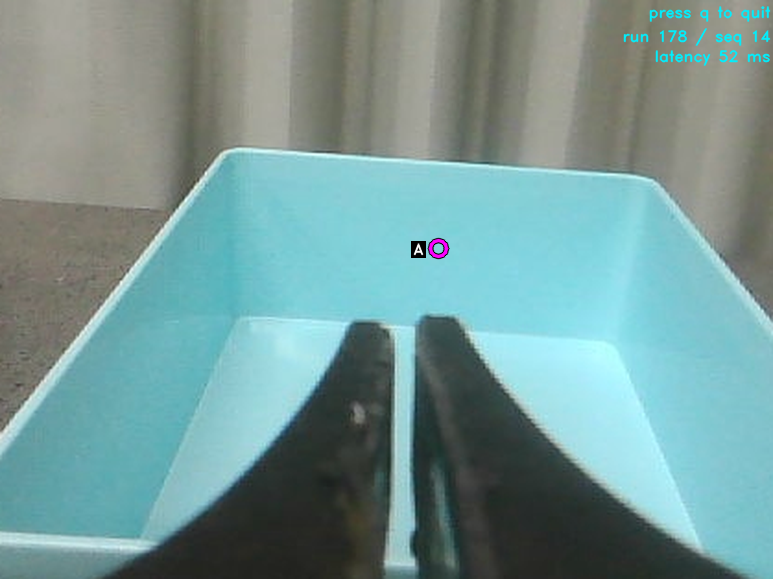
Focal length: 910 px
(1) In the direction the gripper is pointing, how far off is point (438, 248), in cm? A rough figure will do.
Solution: 36
